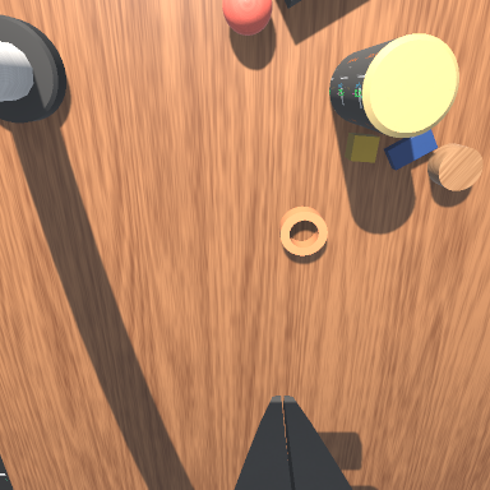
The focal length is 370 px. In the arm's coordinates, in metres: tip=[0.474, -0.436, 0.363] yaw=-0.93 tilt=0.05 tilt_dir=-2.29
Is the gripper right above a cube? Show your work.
Cube: pixel (361, 147)
Where the gripper would land: (259, 188)
Error right in the image: about 0.099 m
Error up in the image: about 0.047 m
Image right, in the arm's axes = (cos(yaw), sin(yaw)) = (cos(-0.93), sin(-0.93)) = (0.598, -0.802)
Image up, in the arm's axes = (-sin(yaw), cos(yaw)) = (0.802, 0.598)
Move = error right * image right + error up * image up = 0.099 * (0.598, -0.802) + 0.047 * (0.802, 0.598) = (0.097, -0.051) m
Goal = tip + move = (0.474, -0.436) + (0.097, -0.051) = (0.571, -0.487) m
Distance to move = sqrt(0.097^2 + (-0.051)^2) = 0.110 m
Lined up (within 0.02 m)? 0.110 >= 0.02, so no
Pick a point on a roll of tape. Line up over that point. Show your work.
Roll of tape: pixel (306, 244)
Where the gripper would land: (259, 188)
Error right in the image: about 0.053 m
Error up in the image: about -0.061 m
Image right, in the arm's axes = (cos(yaw), sin(yaw)) = (cos(-0.93), sin(-0.93)) = (0.598, -0.802)
Image up, in the arm's axes = (-sin(yaw), cos(yaw)) = (0.802, 0.598)
Move = error right * image right + error up * image up = 0.053 * (0.598, -0.802) + (-0.061) * (0.802, 0.598) = (-0.017, -0.079) m
Goal = tip + move = (0.474, -0.436) + (-0.017, -0.079) = (0.457, -0.515) m
Distance to move = sqrt((-0.017)^2 + (-0.079)^2) = 0.081 m
Lined up before moving (within 0.02 m)? 0.081 >= 0.02, so no
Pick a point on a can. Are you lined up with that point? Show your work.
Can: pixel (397, 86)
Where the gripper would land: (259, 188)
Error right in the image: about 0.090 m
Error up in the image: about 0.102 m
Image right, in the arm's axes = (cos(yaw), sin(yaw)) = (cos(-0.93), sin(-0.93)) = (0.598, -0.802)
Image up, in the arm's axes = (-sin(yaw), cos(yaw)) = (0.802, 0.598)
Move = error right * image right + error up * image up = 0.090 * (0.598, -0.802) + 0.102 * (0.802, 0.598) = (0.136, -0.011) m
Goal = tip + move = (0.474, -0.436) + (0.136, -0.011) = (0.610, -0.447) m
Distance to move = sqrt(0.136^2 + (-0.011)^2) = 0.136 m
Lined up (within 0.02 m)? 0.136 >= 0.02, so no
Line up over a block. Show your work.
Block: pixel (410, 149)
Where the gripper would land: (259, 188)
Error right in the image: about 0.152 m
Error up in the image: about 0.043 m
Image right, in the arm's axes = (cos(yaw), sin(yaw)) = (cos(-0.93), sin(-0.93)) = (0.598, -0.802)
Image up, in the arm's axes = (-sin(yaw), cos(yaw)) = (0.802, 0.598)
Move = error right * image right + error up * image up = 0.152 * (0.598, -0.802) + 0.043 * (0.802, 0.598) = (0.125, -0.096) m
Goal = tip + move = (0.474, -0.436) + (0.125, -0.096) = (0.599, -0.532) m
Distance to move = sqrt(0.125^2 + (-0.096)^2) = 0.158 m
Lined up before moving (within 0.02 m)? 0.158 >= 0.02, so no
